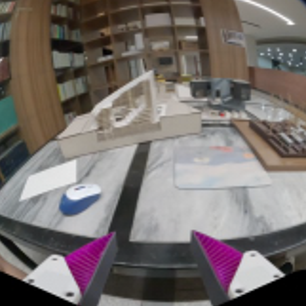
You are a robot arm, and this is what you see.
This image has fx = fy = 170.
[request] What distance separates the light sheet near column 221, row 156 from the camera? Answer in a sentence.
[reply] The light sheet near column 221, row 156 appears at a camera distance of 47.3 cm.
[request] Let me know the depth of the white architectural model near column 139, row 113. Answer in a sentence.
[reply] Relative to the camera, the white architectural model near column 139, row 113 sits at a depth of 56.8 cm.
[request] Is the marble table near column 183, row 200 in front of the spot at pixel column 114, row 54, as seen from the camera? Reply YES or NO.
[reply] YES
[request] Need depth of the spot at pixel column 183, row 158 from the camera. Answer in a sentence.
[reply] The z-distance from the camera to the spot at pixel column 183, row 158 is 48.2 cm.
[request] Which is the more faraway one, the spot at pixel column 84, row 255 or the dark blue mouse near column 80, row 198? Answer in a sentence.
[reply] Of the two, the spot at pixel column 84, row 255 and the dark blue mouse near column 80, row 198, the farther is the dark blue mouse near column 80, row 198.
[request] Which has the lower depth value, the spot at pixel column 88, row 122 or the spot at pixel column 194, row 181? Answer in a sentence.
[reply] Measured from the camera, the closer of the spot at pixel column 88, row 122 and the spot at pixel column 194, row 181 is the spot at pixel column 194, row 181.
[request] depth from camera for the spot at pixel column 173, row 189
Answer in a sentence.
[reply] The spot at pixel column 173, row 189 is at a depth of 36.9 cm.
